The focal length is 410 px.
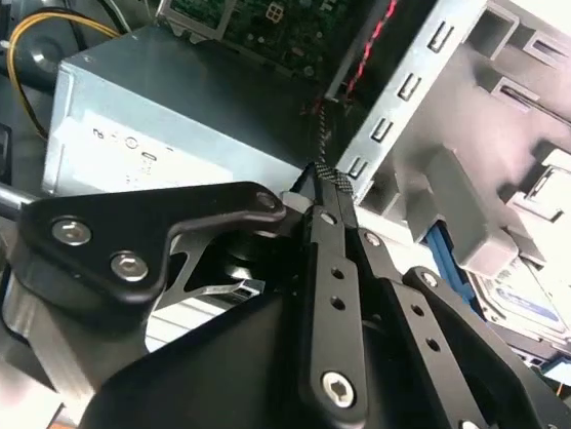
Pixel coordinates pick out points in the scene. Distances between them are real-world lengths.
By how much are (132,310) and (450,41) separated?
0.502 ft

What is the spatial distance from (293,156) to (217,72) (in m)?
0.09

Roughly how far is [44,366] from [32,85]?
358mm

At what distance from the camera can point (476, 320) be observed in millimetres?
103

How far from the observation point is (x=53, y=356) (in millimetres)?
69

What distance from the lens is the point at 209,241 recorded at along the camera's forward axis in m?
0.10

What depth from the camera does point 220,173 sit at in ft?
0.71

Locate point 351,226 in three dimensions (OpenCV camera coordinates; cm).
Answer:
(2.1, 0.4, 12.9)

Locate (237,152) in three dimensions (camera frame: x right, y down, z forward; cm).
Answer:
(-2.5, -3.2, 21.0)

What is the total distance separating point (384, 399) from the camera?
7.3 centimetres

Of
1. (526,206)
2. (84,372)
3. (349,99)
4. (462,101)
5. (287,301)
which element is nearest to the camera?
(84,372)

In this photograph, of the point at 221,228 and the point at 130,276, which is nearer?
the point at 130,276

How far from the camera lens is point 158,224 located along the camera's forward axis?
0.09 meters

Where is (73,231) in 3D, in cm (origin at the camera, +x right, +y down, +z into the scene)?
(-3.8, 0.3, 7.4)

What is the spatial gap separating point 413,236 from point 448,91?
13.1 cm

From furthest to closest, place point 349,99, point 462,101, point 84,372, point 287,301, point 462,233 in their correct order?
point 462,101, point 462,233, point 349,99, point 287,301, point 84,372

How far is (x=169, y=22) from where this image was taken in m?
0.28

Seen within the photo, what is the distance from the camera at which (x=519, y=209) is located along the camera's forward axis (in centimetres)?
37.5

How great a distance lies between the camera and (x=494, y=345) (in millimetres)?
96

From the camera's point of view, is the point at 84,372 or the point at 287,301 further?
the point at 287,301

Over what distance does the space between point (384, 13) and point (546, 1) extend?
0.22 m

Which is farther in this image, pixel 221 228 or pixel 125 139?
pixel 125 139

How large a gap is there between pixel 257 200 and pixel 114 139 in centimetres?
13.3
